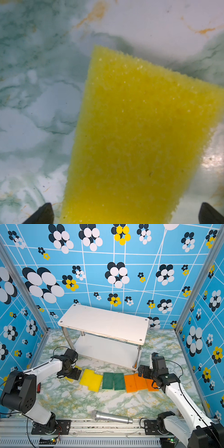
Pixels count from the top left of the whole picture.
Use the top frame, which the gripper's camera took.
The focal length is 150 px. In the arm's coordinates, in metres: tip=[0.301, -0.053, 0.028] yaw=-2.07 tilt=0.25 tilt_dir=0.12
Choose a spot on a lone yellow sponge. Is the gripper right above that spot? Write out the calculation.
Lone yellow sponge: at (133, 148)
Where the gripper would land: (123, 210)
Error right in the image: about 0.006 m
Error up in the image: about 0.040 m
Image right, in the arm's axes = (cos(yaw), sin(yaw)) = (cos(-2.07), sin(-2.07)) = (-0.479, -0.878)
Image up, in the arm's axes = (-sin(yaw), cos(yaw)) = (0.878, -0.479)
Move = error right * image right + error up * image up = 0.006 * (-0.479, -0.878) + 0.040 * (0.878, -0.479) = (0.032, -0.024) m
New position = tip + move = (0.301, -0.053) + (0.032, -0.024) = (0.333, -0.077) m
Length of the move = sqrt(0.032^2 + (-0.024)^2) = 0.040 m
Lined up (within 0.02 m)? 0.040 >= 0.02, so no
